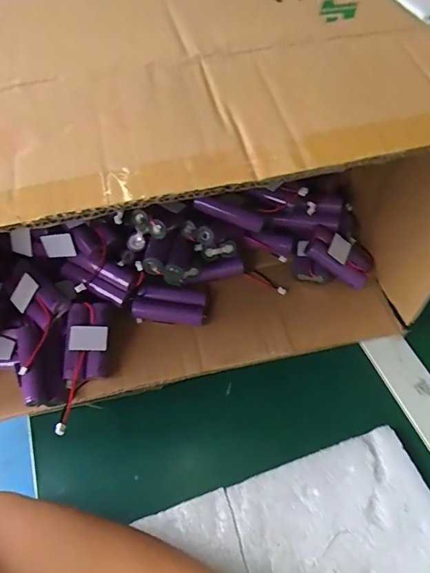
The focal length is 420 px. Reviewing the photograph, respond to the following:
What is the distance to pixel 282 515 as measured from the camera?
0.30 metres

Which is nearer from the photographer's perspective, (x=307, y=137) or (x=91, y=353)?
(x=307, y=137)

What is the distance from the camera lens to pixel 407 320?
1.231ft

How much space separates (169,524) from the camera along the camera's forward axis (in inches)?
11.69

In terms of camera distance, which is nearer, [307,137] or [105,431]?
[307,137]

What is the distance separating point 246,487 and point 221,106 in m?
0.26

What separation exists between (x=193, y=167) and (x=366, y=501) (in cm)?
26.2

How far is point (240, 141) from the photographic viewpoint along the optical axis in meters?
0.22

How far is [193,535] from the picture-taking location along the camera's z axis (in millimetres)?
292

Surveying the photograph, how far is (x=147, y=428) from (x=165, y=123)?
242 mm

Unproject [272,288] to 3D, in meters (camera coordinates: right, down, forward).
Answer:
(0.057, 0.002, 0.414)

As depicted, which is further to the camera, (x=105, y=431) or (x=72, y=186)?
(x=105, y=431)

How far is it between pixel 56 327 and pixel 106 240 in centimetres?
8.6

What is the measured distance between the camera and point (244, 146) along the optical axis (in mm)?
218

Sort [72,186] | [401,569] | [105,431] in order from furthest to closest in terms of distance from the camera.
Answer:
[105,431]
[401,569]
[72,186]

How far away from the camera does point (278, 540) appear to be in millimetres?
289

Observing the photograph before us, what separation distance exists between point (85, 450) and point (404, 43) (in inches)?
14.59

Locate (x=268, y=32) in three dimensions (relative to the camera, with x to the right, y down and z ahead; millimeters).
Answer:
(35, -167, 273)

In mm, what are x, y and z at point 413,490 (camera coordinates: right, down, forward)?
(145, 149, 304)

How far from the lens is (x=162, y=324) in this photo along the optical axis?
0.39 m

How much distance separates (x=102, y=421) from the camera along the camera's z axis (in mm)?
349

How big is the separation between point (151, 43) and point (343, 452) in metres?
0.32

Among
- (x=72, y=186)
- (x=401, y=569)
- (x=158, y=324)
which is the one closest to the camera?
(x=72, y=186)
